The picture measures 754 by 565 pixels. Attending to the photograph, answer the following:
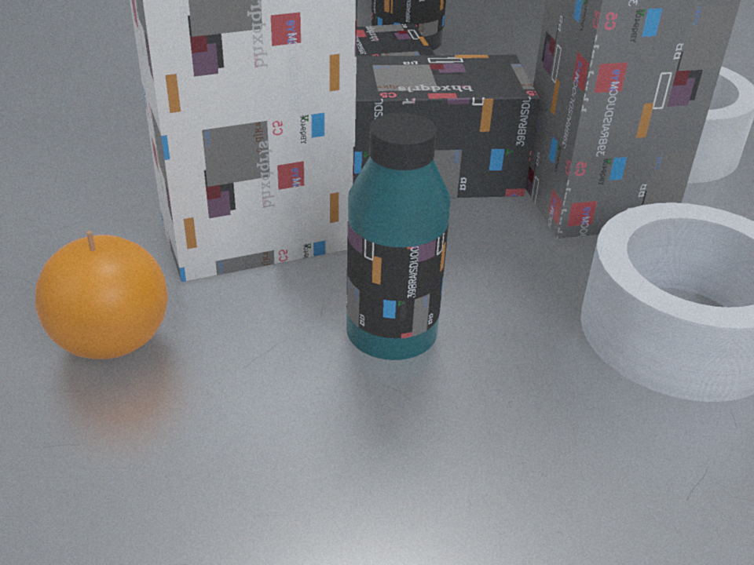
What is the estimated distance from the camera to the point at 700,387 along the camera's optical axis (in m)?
0.422

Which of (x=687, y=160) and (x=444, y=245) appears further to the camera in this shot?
(x=687, y=160)

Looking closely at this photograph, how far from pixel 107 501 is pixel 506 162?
1.047ft

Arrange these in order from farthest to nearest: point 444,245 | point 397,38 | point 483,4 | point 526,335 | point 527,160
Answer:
point 483,4, point 397,38, point 527,160, point 526,335, point 444,245

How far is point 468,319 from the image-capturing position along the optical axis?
47.1 centimetres

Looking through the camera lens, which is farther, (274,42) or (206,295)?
(206,295)

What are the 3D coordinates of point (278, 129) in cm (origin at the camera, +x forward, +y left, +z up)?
(45.3, 5.1, 8.0)

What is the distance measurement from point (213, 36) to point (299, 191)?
102mm

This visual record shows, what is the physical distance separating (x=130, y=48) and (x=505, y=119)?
1.207ft

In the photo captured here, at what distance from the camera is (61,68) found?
0.703 meters

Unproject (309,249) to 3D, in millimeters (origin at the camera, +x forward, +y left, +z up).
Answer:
(507, 39, 19)

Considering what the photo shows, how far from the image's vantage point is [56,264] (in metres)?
0.410

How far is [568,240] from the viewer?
1.750 ft

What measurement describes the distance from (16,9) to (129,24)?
114 millimetres

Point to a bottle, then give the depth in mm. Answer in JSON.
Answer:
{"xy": [397, 241], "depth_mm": 398}

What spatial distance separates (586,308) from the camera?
18.16 inches

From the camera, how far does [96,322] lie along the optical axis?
40.3 centimetres

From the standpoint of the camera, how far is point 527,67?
734mm
